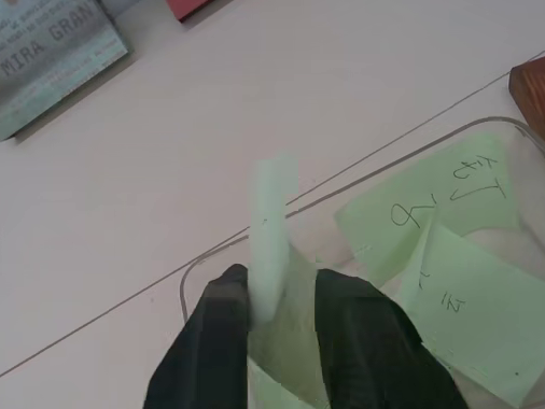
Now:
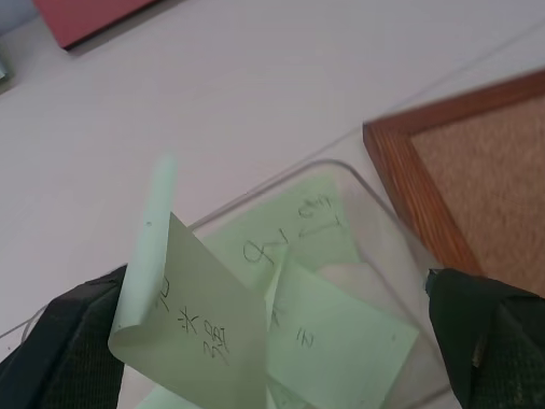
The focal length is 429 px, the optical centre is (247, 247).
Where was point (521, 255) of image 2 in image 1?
out of view
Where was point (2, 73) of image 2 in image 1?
[126, 50]
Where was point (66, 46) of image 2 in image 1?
[181, 18]
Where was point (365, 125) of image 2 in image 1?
[515, 70]
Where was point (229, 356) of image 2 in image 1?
hidden
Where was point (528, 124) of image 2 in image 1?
out of view
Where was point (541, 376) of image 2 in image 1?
on the gripper
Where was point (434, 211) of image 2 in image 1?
out of view
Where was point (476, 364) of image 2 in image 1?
on the gripper
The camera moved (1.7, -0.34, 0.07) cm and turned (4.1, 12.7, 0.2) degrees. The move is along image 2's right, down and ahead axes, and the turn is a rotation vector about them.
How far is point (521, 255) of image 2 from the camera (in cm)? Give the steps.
In image 1: out of view, so can't triangulate
Depth: about 18.4 cm
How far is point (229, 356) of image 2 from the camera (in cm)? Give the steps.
In image 1: hidden, so can't triangulate
Depth: about 12.1 cm
